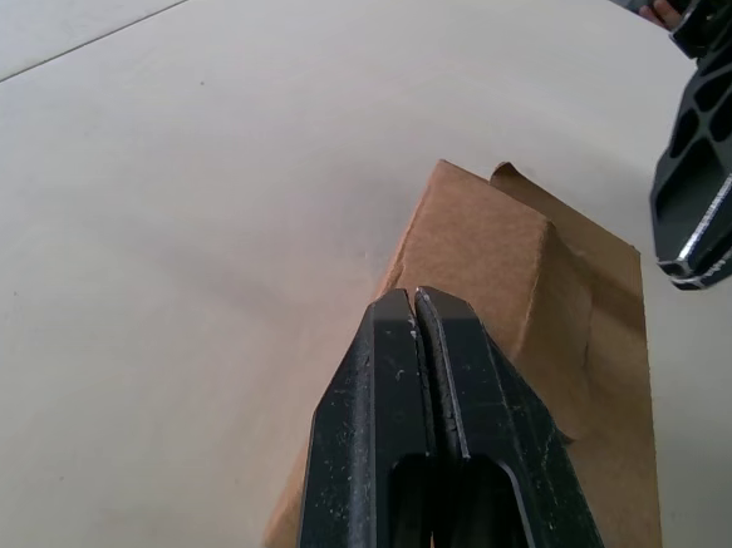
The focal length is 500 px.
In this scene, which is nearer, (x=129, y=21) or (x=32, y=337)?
(x=32, y=337)

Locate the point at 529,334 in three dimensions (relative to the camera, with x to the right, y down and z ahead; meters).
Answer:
(0.034, 0.012, 0.102)

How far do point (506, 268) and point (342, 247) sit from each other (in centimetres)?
9.5

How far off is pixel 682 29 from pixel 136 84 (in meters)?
0.212

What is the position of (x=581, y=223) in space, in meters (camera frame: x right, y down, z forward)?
(0.066, -0.015, 0.150)

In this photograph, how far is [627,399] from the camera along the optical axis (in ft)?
0.365

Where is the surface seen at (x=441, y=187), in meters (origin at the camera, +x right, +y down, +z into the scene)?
(0.020, -0.023, 0.128)

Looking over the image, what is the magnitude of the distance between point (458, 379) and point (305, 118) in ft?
0.663

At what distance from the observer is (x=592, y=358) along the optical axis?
0.113m

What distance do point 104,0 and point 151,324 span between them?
19.8cm

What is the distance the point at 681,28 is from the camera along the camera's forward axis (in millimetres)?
129

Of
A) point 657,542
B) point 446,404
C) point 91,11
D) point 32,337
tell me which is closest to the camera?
point 446,404

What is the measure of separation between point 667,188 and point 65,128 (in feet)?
0.689

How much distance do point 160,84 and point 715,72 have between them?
21.5 cm

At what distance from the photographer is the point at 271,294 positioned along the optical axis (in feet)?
0.566

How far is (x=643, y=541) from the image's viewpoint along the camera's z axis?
0.303 feet

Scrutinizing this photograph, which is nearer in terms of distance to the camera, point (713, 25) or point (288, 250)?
point (713, 25)

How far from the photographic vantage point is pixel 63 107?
7.91 inches

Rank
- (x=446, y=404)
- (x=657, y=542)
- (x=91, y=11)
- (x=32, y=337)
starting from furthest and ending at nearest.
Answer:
(x=91, y=11) → (x=32, y=337) → (x=657, y=542) → (x=446, y=404)

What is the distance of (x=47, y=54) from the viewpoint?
216 mm

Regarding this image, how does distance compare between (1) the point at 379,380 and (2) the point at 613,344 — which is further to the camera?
(2) the point at 613,344

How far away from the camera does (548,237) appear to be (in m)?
0.119

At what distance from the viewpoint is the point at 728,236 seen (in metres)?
0.084
